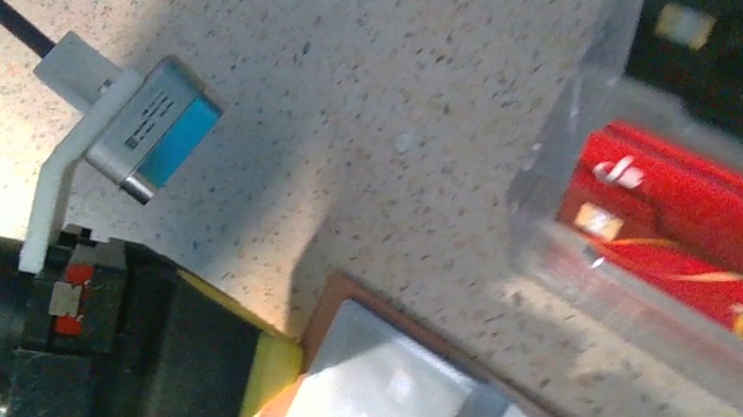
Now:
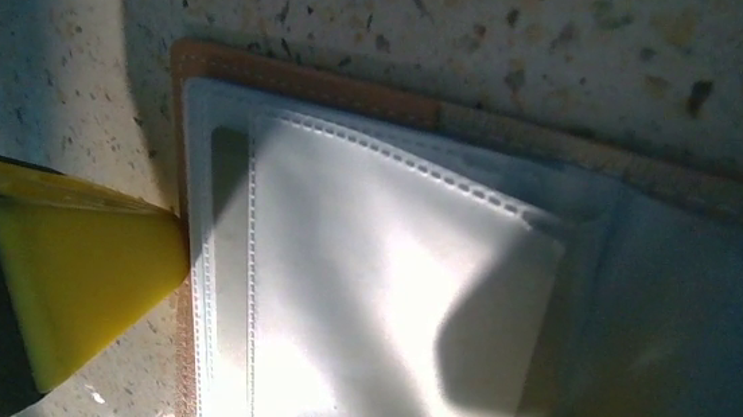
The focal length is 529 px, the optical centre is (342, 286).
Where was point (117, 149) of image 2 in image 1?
[269, 296]
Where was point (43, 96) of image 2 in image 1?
[225, 247]
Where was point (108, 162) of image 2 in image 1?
[258, 298]
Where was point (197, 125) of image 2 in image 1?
[343, 315]
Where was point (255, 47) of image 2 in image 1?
[382, 293]
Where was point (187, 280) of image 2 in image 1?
[298, 382]
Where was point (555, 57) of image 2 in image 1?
[504, 353]
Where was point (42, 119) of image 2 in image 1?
[215, 256]
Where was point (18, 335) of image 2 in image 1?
[245, 389]
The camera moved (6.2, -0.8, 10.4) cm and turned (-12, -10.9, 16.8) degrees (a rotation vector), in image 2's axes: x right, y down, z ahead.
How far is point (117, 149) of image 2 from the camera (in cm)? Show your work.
Match in image 1: (269, 296)
Lens distortion: small
With the camera's turn undone = (269, 296) rotated by (12, 10.9, -16.8) degrees = (358, 192)
Disparity in x = 358 − 117 = 241 px
Pixels from centre = 358 − 342 = 16 px
Depth = (focal length × move right − pixels from centre × move ahead) ÷ disparity = (529 × 6.2 − 16 × 10.4) ÷ 241 = (3279.8 − 166.4) ÷ 241 = 3113.4 ÷ 241 = 12.9 cm
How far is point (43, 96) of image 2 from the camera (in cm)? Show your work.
Match in image 1: (225, 247)
Lens distortion: small
With the camera's turn undone = (225, 247) rotated by (12, 10.9, -16.8) degrees = (302, 158)
Disparity in x = 302 − 43 = 259 px
Pixels from centre = 302 − 342 = -40 px
Depth = (focal length × move right − pixels from centre × move ahead) ÷ disparity = (529 × 6.2 − (-40) × 10.4) ÷ 259 = (3279.8 − (-416)) ÷ 259 = 3695.8 ÷ 259 = 14.3 cm
